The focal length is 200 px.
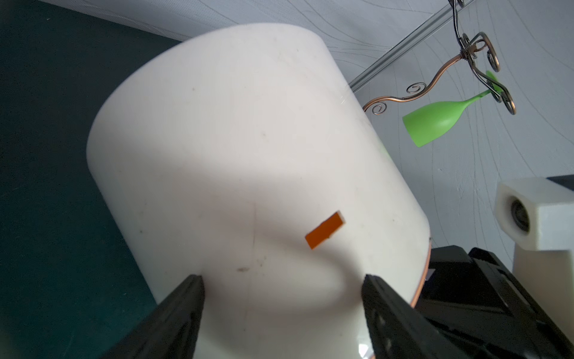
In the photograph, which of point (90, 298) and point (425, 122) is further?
point (425, 122)

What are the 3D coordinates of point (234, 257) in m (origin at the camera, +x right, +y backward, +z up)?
(-0.022, -0.089, -0.034)

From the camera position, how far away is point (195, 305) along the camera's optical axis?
8.4cm

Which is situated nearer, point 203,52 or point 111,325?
point 203,52

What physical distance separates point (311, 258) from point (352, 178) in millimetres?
45

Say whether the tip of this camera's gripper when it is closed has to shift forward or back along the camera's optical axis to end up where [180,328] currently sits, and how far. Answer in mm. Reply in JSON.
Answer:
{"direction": "back", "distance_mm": 20}

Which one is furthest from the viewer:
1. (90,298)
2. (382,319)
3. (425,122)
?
(425,122)

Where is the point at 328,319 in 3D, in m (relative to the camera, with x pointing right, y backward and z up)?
(0.020, -0.090, -0.061)

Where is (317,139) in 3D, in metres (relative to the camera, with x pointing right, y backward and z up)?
(0.017, -0.105, 0.017)

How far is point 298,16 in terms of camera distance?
1.423ft

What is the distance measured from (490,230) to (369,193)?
724mm

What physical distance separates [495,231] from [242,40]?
800 millimetres

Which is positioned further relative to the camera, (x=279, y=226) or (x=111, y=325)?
(x=111, y=325)

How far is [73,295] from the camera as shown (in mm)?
194

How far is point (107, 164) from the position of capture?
0.317 feet

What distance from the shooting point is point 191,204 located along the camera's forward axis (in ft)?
0.290

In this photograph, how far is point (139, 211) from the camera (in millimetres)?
94

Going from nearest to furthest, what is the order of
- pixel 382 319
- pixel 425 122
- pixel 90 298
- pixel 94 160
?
pixel 382 319
pixel 94 160
pixel 90 298
pixel 425 122

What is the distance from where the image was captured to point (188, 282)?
3.42 inches

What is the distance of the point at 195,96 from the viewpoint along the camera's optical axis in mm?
91

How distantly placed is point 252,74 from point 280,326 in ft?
0.365

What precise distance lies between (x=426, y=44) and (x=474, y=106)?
8.60 inches

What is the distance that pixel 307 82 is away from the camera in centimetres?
11.3

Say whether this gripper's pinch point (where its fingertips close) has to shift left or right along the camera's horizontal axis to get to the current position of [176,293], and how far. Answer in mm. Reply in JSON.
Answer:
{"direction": "left", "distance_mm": 43}

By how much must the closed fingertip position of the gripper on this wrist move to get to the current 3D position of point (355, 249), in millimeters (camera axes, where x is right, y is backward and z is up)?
(34, -1, 16)

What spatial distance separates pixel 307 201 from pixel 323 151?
0.026 metres

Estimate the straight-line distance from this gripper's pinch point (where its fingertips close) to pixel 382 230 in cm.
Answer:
5.8
